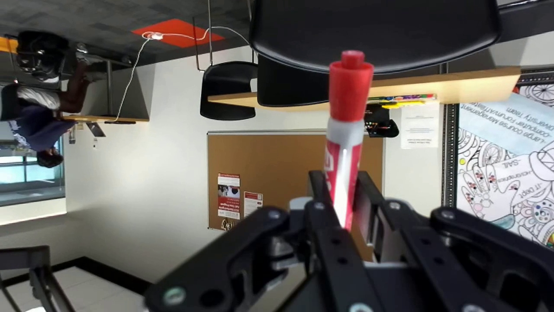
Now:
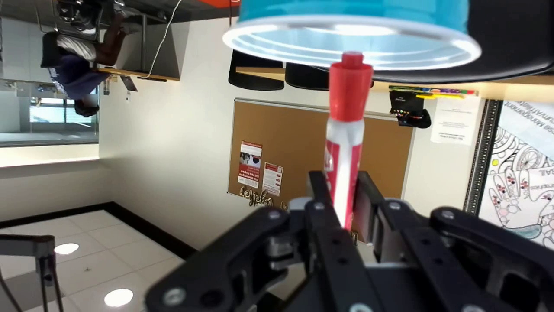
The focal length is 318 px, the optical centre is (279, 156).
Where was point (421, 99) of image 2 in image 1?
[387, 110]
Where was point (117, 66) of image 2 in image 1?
[83, 113]
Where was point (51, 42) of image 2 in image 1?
[11, 94]
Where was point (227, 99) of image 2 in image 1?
[199, 134]
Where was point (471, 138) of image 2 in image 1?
[438, 141]
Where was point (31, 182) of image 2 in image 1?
out of view
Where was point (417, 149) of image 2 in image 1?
[389, 157]
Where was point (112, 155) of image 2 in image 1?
[81, 207]
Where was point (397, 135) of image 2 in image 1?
[370, 147]
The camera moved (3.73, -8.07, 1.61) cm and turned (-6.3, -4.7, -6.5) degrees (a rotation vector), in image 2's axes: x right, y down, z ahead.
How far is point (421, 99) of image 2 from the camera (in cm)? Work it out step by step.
Match in image 1: (387, 110)
Lens distortion: small
With the camera's turn undone = (387, 110) rotated by (6.3, 4.7, 6.5) degrees = (426, 86)
Disparity in y = 86 - 99 = -13 px
Pixels from centre = 86 - 156 = -70 px
Depth = (focal length * move down - pixels from centre * move ahead) / disparity = (318 * (-8.07) - (-70) * 1.61) / (-13) = (-2566.26 - (-112.7)) / (-13) = -2453.56 / (-13) = 188.7 cm
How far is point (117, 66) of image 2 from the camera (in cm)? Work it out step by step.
Match in image 1: (83, 113)
Lens distortion: small
With the camera's turn undone = (83, 113) rotated by (6.3, 4.7, 6.5) degrees = (121, 59)
Disparity in y = 59 - 66 = -7 px, too small to triangulate
Depth by eye ≈ 406.6 cm
